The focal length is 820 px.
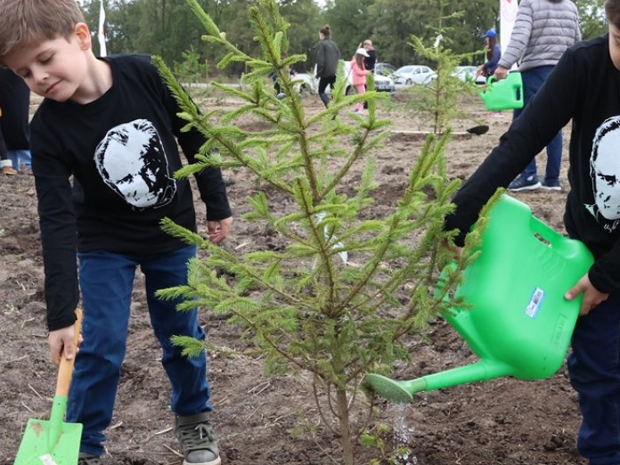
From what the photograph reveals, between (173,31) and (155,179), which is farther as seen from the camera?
(173,31)

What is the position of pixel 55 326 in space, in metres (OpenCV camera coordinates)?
(-0.69, 0.25, 2.26)

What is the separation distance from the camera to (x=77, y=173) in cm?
239

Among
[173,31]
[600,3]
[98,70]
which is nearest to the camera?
[98,70]

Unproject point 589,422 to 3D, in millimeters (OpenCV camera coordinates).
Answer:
(781, 533, 2242)

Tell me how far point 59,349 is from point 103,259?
0.29m

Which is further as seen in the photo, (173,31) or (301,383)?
(173,31)

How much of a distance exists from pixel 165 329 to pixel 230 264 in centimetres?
89

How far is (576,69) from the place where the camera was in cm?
200

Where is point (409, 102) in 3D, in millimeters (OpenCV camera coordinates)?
(996, -1297, 8135)

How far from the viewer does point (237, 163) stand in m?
1.79

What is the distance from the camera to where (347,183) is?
7357mm

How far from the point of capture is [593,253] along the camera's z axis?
2156 mm

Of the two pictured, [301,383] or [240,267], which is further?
[301,383]

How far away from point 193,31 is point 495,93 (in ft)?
155

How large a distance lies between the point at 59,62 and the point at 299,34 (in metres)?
54.4

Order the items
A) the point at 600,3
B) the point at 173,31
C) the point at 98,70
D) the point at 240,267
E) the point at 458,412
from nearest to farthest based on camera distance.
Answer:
the point at 240,267 < the point at 98,70 < the point at 458,412 < the point at 600,3 < the point at 173,31

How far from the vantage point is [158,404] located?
10.8 feet

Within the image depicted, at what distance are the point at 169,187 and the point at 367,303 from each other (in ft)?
2.58

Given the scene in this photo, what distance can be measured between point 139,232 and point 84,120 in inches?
14.0

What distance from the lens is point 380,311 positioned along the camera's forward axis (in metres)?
3.88

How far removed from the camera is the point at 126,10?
6151cm

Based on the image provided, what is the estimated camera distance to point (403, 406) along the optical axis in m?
2.92
